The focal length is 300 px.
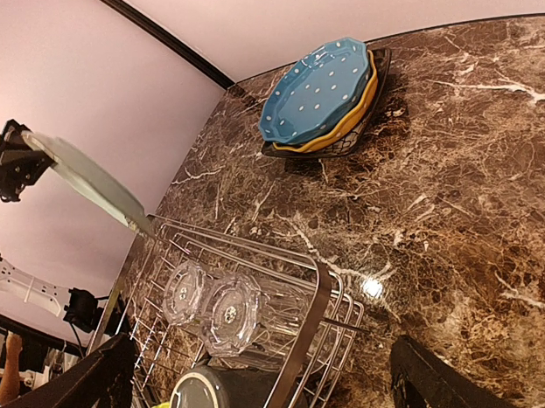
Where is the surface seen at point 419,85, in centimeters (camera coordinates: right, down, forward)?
(18.7, -15.0, 32.8)

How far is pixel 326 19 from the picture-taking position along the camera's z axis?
48.9cm

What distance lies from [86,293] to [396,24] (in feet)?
2.798

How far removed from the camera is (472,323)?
0.180 m

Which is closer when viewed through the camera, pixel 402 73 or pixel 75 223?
pixel 402 73

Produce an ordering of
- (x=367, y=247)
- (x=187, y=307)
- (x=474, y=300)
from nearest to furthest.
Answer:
(x=474, y=300), (x=187, y=307), (x=367, y=247)

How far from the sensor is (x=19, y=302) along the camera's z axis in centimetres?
63.5

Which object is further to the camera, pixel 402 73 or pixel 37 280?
pixel 37 280

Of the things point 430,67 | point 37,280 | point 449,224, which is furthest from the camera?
point 37,280

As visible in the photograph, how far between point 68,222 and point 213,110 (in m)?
0.568

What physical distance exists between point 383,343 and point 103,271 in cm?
83.4

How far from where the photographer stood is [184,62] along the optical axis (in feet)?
2.779

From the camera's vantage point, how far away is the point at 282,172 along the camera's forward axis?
1.483 ft

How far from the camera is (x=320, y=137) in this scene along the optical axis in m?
0.352

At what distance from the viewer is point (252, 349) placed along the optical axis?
0.188m

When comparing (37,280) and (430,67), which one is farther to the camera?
(37,280)

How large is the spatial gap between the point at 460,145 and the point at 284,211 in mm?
239

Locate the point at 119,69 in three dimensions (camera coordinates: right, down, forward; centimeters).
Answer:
(-44.4, -39.5, 73.6)

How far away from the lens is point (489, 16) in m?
0.294

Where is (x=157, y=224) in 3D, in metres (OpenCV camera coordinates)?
(-0.310, 0.056, 0.763)

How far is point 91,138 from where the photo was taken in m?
0.724

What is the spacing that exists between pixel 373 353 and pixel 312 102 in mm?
318

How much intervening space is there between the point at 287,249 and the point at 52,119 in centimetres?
74.3
